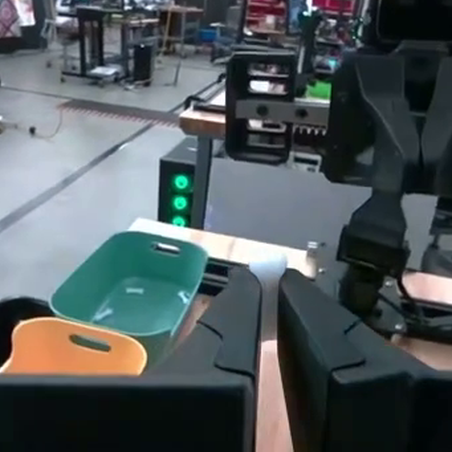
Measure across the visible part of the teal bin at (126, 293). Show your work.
Real span: about 15.2 cm
Opposite edges: (87, 260), (187, 312)
Span in the image = sqrt((187 - 87)^2 + (312 - 260)^2) = 113 px
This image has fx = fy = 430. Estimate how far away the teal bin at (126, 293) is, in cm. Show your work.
Depth = focal length * real span / span in the image = 430 * 15.2 / 113 = 57.8 cm
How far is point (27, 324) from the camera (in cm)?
43.5
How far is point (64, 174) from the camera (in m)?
3.07
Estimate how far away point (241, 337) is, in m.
0.07
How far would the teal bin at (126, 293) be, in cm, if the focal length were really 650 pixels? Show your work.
Depth = focal length * real span / span in the image = 650 * 15.2 / 113 = 87.4 cm
